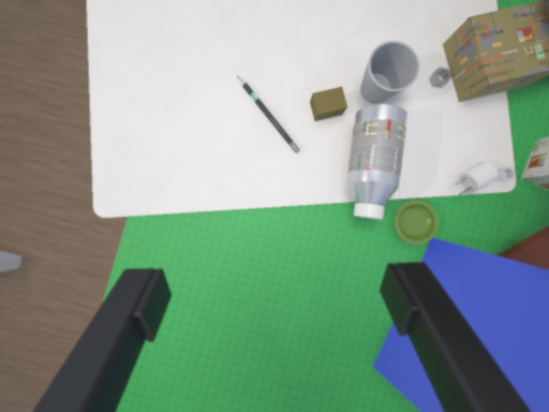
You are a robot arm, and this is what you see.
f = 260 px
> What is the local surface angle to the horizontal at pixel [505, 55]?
0°.
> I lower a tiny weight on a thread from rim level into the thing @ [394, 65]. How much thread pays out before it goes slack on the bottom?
0.04 m.
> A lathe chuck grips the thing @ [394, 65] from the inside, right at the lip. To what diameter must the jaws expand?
0.05 m.
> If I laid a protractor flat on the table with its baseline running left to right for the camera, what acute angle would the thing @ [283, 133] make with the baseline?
52°.
